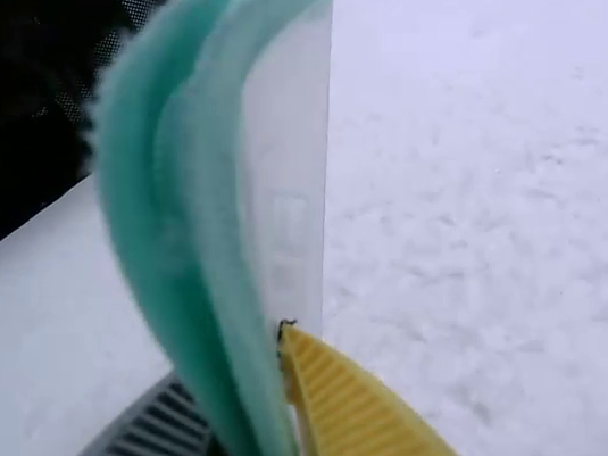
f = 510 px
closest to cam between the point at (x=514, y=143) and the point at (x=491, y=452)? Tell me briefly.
That's the point at (x=491, y=452).
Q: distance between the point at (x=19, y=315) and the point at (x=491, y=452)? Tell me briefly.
approx 34.1 cm
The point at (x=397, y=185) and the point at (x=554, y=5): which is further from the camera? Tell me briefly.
It would be the point at (x=554, y=5).
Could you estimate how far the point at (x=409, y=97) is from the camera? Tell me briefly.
Its depth is about 41.8 cm.
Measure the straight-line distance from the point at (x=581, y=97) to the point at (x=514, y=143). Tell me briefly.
Best guess: 6.0 cm.
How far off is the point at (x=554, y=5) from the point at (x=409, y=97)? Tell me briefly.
The distance is about 15.0 cm.
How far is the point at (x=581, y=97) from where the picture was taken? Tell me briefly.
35.7 cm from the camera.
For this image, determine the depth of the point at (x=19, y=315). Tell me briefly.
It's 38.7 cm away.
